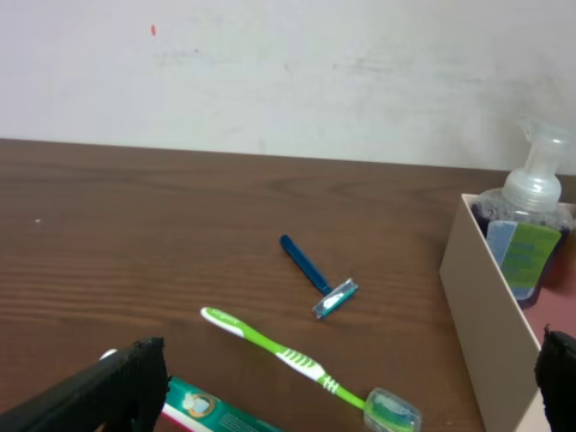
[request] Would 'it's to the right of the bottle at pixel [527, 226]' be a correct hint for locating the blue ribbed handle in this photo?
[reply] No
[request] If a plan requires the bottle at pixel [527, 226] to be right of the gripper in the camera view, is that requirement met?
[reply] Yes
